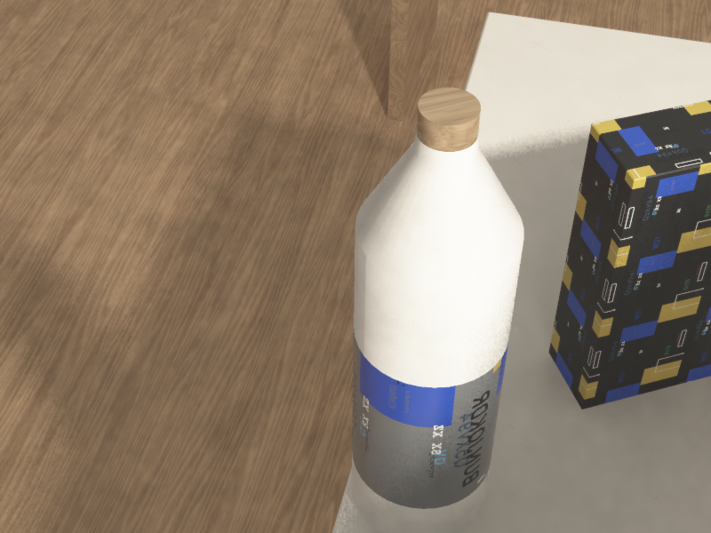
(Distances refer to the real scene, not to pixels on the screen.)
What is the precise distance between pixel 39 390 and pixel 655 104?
1.297 metres

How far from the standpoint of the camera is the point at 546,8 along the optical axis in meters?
2.896

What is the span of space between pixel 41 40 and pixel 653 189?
7.593 ft

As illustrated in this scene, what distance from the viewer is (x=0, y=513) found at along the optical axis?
1.863 m

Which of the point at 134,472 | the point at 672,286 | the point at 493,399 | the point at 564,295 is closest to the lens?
the point at 493,399

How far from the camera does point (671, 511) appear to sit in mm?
779

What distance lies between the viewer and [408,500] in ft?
2.383

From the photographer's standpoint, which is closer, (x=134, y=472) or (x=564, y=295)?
(x=564, y=295)

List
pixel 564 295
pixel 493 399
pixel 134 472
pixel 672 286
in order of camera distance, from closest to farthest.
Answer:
pixel 493 399 → pixel 672 286 → pixel 564 295 → pixel 134 472

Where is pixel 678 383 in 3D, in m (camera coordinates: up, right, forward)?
(-0.083, 0.229, 0.852)

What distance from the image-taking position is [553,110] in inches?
42.55

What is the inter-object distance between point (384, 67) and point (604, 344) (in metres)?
1.993

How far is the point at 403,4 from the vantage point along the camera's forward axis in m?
2.372

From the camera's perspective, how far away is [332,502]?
1.884m

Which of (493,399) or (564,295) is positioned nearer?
(493,399)

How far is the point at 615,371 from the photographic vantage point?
0.817 m

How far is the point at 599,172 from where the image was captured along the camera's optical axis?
0.730 meters

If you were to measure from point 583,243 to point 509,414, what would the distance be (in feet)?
0.450

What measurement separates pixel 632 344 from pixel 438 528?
0.181 meters

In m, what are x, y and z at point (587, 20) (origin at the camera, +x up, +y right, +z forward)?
(0.585, 0.553, 2.860)

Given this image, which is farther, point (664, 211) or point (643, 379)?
point (643, 379)

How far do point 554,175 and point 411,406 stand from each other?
1.342ft

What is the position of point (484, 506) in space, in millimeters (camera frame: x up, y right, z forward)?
(-156, 84, 780)
